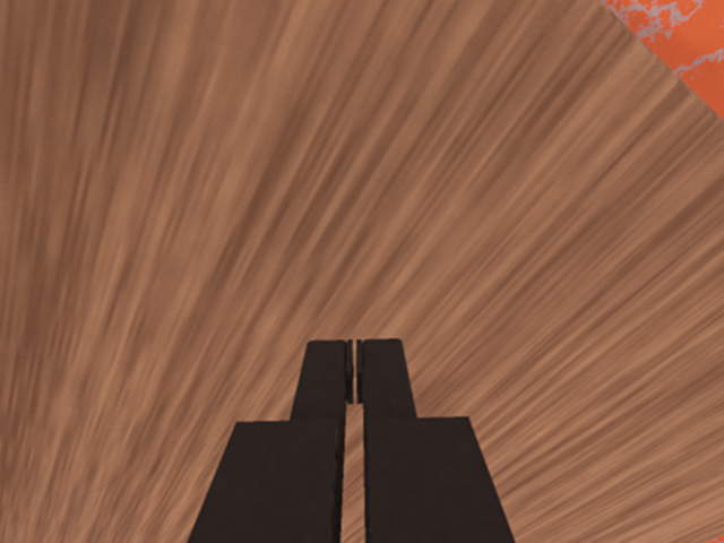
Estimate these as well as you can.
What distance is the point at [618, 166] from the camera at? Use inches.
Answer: The distance between the lens and the point at [618, 166] is 5.1 in.
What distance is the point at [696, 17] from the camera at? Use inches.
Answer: The distance between the lens and the point at [696, 17] is 29.0 in.
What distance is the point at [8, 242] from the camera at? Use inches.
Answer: The distance between the lens and the point at [8, 242] is 5.5 in.
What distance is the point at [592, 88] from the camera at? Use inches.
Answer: The distance between the lens and the point at [592, 88] is 4.6 in.
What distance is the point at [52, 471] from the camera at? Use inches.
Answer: The distance between the lens and the point at [52, 471] is 8.6 in.
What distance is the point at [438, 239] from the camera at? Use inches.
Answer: The distance between the lens and the point at [438, 239] is 5.6 in.
